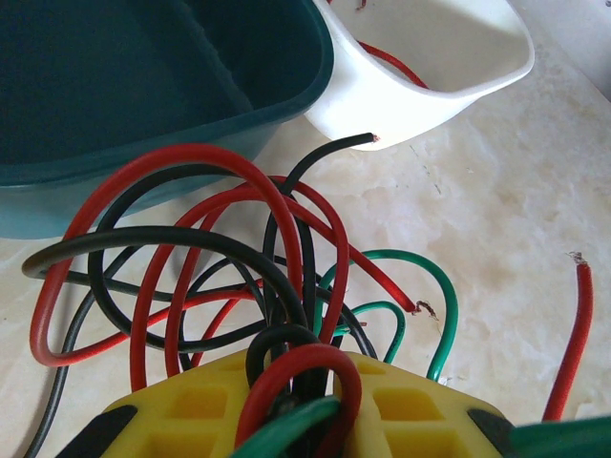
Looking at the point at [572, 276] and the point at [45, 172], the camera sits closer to the point at [45, 172].
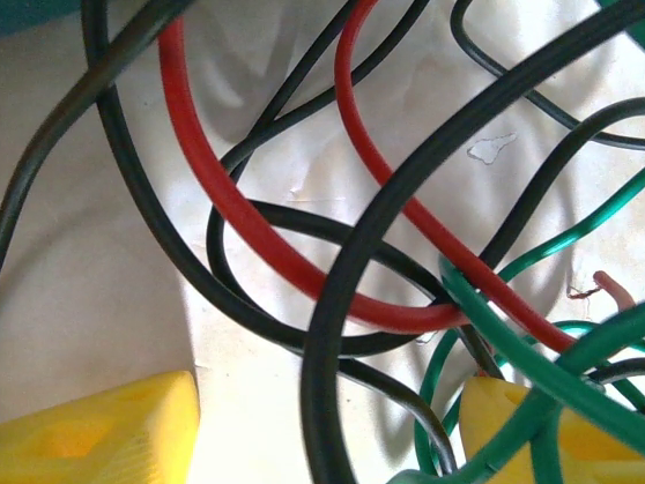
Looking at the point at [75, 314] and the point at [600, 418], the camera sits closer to the point at [600, 418].
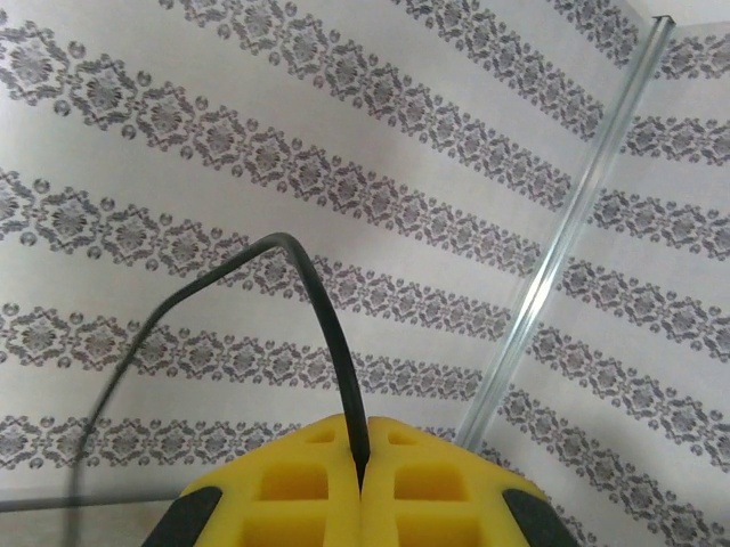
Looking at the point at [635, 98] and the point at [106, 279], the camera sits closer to the point at [106, 279].
